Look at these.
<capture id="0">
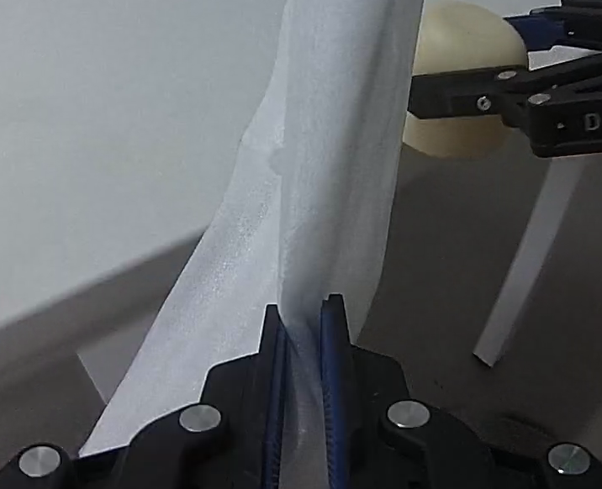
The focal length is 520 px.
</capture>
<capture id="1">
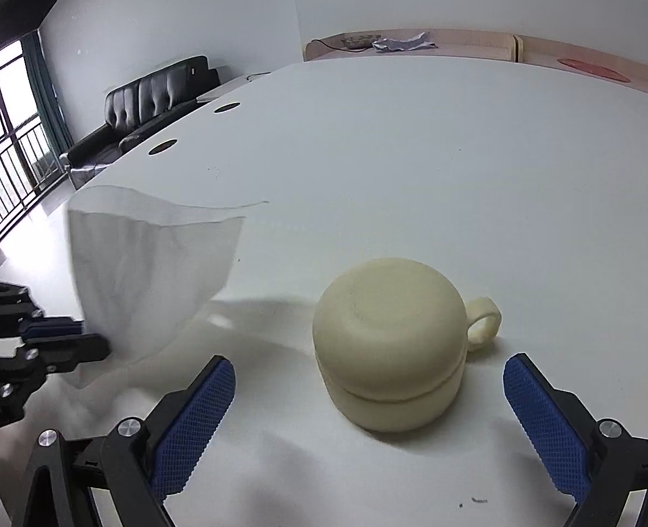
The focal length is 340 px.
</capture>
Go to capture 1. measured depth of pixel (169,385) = 0.168 m
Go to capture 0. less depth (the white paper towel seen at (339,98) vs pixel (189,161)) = the white paper towel seen at (339,98)
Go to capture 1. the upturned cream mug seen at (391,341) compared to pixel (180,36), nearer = the upturned cream mug seen at (391,341)
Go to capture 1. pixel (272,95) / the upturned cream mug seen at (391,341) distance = 0.746 m
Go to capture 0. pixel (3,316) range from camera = 0.176 m
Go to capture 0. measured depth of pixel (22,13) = 0.450 m
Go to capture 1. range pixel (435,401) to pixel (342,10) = 1.721 m
